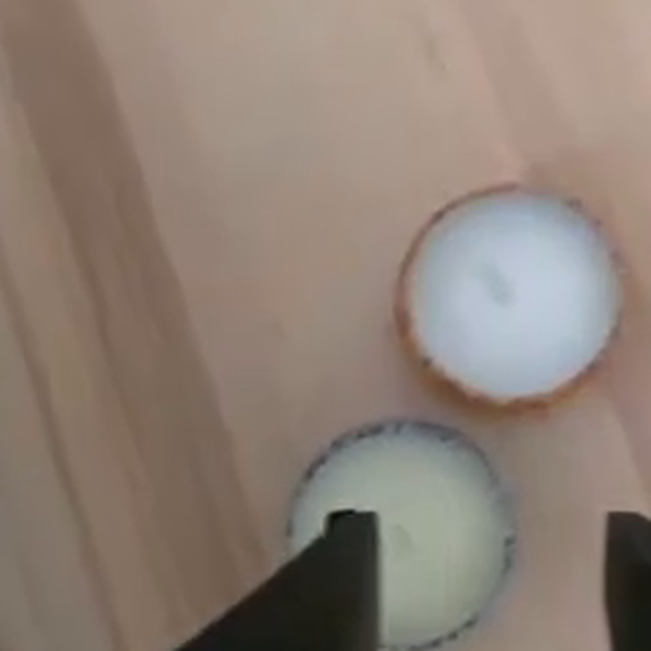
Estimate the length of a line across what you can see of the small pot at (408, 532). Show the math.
Actual size ≈ 5.9 cm
Edge pixels: (330, 447), (488, 606)
Size in the image = √((488 − 330)² + (606 − 447)²) = 224 px
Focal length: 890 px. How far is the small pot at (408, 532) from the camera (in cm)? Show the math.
Depth = focal length × actual size ÷ size in the image = 890 × 5.9 ÷ 224 = 23.4 cm
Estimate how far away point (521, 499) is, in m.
0.263
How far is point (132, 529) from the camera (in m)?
0.266
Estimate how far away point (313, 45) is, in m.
0.274
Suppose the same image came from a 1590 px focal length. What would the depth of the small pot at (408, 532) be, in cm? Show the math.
Depth = focal length × actual size ÷ size in the image = 1590 × 5.9 ÷ 224 = 41.9 cm
